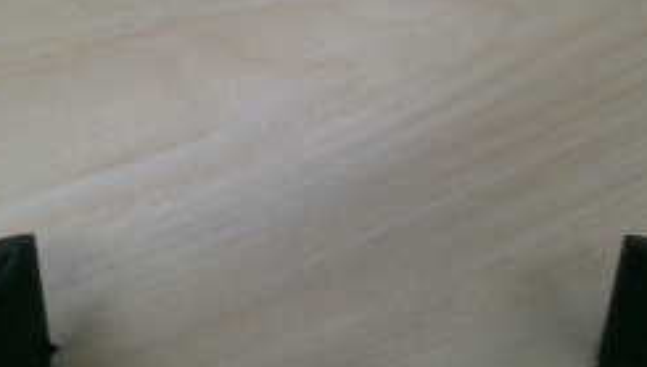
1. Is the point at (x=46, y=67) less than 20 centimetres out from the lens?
Yes
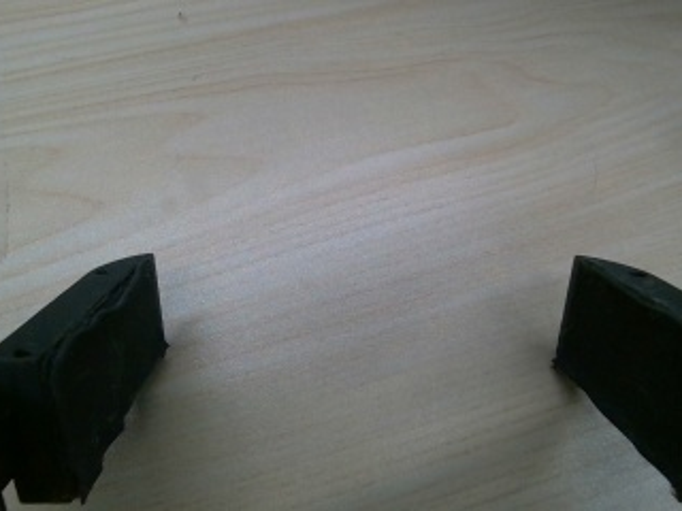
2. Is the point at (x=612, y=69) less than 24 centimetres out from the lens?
Yes
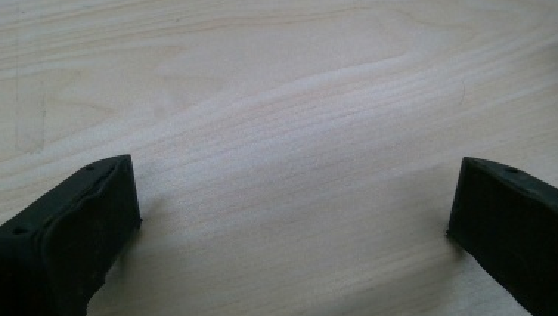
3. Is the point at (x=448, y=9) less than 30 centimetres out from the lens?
Yes
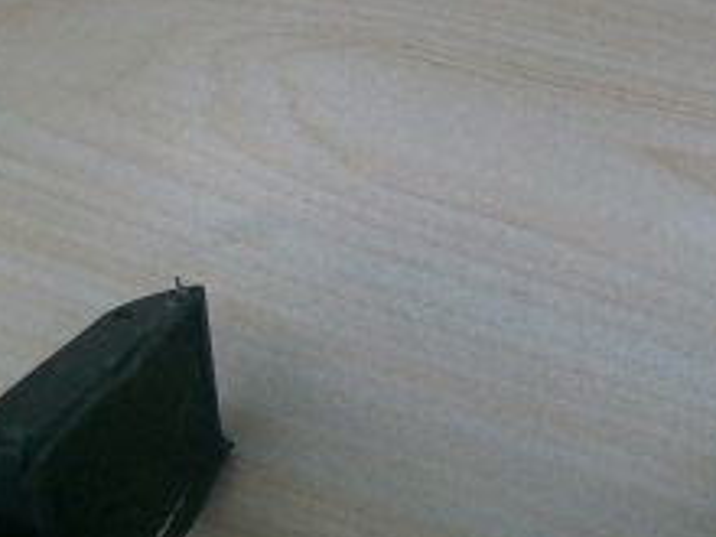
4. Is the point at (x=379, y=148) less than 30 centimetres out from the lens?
Yes
